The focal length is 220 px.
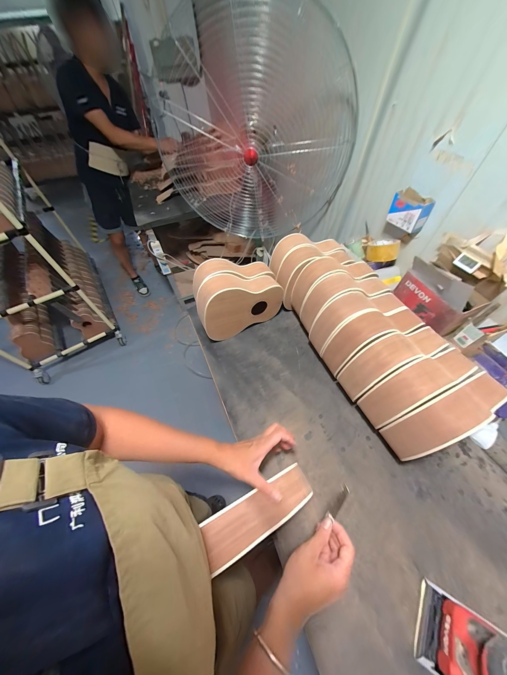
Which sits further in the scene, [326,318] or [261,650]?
[326,318]

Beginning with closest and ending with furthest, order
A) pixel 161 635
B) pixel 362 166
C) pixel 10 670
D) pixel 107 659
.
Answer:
1. pixel 10 670
2. pixel 107 659
3. pixel 161 635
4. pixel 362 166

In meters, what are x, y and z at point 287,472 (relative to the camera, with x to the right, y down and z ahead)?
(0.063, 0.249, 0.411)

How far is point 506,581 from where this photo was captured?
411 millimetres

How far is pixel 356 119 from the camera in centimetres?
79.1

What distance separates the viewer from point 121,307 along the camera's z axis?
1876 mm

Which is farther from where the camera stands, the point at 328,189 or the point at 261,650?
the point at 328,189

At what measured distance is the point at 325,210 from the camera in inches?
42.46

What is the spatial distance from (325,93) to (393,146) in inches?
11.93

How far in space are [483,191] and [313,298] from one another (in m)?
0.488

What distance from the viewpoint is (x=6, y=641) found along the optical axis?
120 mm

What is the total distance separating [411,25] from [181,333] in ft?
5.759

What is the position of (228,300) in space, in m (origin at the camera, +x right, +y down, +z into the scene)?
(-0.070, -0.103, 0.627)

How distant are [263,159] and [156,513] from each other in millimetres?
1086

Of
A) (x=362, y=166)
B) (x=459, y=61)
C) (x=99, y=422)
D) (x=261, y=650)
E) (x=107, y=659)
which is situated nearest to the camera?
(x=107, y=659)

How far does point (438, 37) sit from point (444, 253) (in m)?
0.516

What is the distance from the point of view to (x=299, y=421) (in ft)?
1.977

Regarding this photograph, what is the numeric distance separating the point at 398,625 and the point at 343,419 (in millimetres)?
353

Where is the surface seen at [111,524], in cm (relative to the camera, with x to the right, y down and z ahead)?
(-11.5, 15.1, 18.0)

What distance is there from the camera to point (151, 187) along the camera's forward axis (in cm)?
141.2

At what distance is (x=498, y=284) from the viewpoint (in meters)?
0.582

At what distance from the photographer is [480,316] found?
2.102ft

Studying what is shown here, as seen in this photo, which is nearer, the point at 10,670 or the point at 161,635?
the point at 10,670
